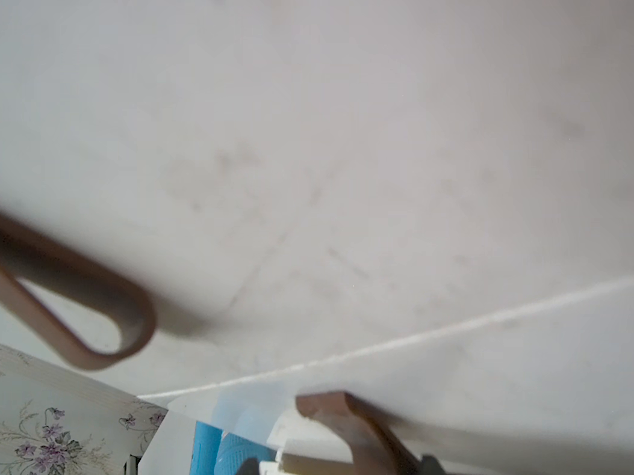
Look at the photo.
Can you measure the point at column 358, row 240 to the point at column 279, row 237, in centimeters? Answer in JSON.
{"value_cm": 0.9}
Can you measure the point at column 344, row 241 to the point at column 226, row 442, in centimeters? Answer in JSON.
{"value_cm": 33.2}
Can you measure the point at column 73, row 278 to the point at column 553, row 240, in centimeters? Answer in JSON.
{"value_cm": 6.5}
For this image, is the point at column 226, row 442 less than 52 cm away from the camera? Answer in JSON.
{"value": true}
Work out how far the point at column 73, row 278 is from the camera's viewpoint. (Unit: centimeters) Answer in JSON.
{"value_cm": 6.3}
